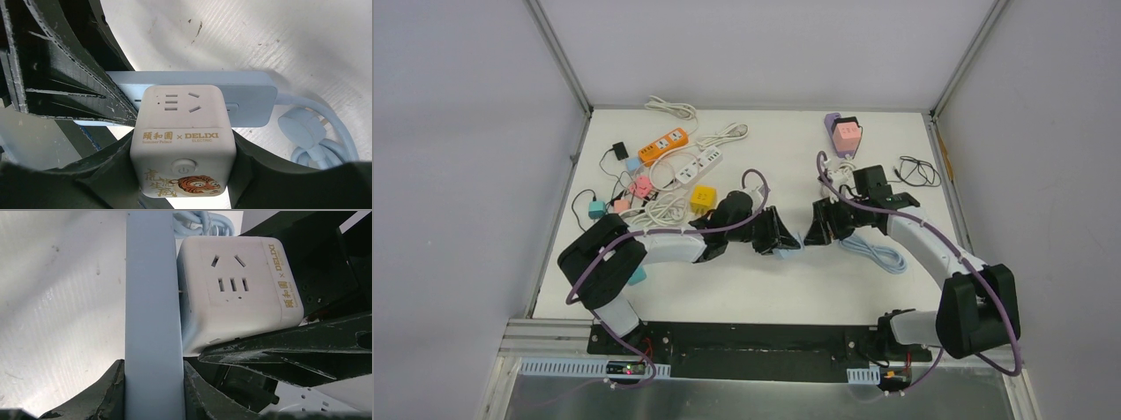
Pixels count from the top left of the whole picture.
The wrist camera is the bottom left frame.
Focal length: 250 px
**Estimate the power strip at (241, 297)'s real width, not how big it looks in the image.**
6.2cm.

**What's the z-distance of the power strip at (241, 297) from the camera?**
13.2cm.

